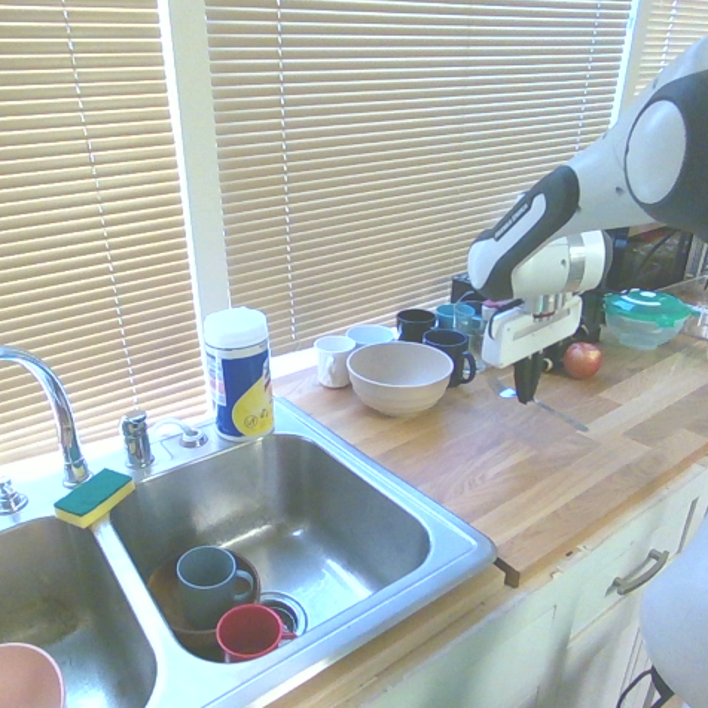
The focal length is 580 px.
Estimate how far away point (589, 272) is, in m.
0.748
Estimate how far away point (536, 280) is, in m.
0.752
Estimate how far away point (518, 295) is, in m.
0.774
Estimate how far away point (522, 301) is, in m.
0.871
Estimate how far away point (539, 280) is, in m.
0.753
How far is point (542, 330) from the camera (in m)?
0.912
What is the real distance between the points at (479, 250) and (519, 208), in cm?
9.9
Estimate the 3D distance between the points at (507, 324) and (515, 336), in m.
0.033
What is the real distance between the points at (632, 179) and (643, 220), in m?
0.063
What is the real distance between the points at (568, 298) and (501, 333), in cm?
12.6
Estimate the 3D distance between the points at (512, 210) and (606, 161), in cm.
13.2
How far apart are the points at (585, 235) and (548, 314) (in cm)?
17.0
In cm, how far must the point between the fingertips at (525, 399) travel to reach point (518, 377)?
4.9
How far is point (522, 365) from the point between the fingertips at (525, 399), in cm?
7.7
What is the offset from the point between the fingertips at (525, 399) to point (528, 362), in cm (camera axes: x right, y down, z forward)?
-1.6, -6.3, -4.6
